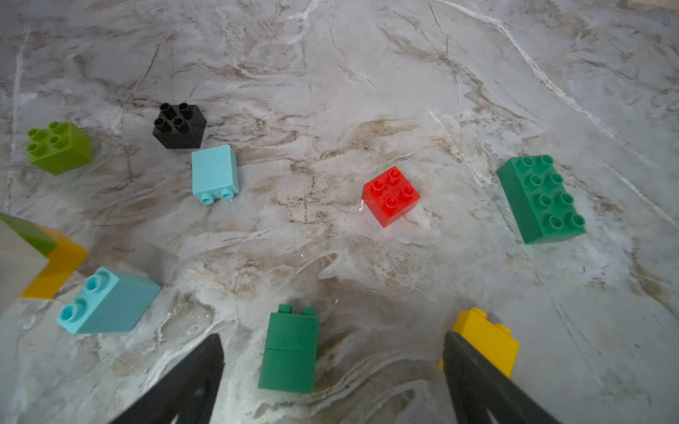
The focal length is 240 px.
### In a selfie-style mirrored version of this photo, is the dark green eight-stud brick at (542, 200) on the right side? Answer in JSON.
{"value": "no"}

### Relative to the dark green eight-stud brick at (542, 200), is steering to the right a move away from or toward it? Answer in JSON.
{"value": "toward"}

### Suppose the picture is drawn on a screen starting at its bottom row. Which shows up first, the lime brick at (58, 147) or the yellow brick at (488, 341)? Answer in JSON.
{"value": "the yellow brick"}

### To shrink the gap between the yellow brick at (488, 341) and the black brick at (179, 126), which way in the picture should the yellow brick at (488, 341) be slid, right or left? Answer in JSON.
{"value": "left"}

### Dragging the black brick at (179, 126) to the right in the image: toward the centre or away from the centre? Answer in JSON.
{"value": "toward the centre"}

